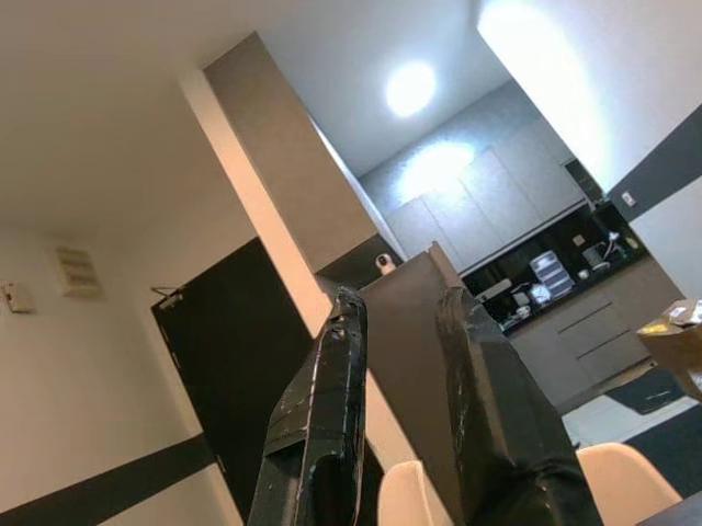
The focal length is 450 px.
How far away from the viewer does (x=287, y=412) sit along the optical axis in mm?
73

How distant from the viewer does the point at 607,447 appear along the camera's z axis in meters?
0.615

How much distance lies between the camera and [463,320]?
0.288 ft

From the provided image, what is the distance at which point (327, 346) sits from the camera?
0.083 meters

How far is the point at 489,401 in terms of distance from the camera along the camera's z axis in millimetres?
71
